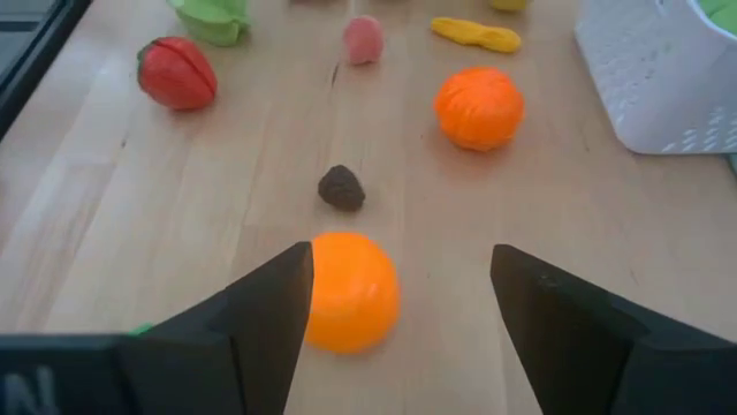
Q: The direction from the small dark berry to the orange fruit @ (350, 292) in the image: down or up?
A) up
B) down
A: B)
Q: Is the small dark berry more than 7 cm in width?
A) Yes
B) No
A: B)
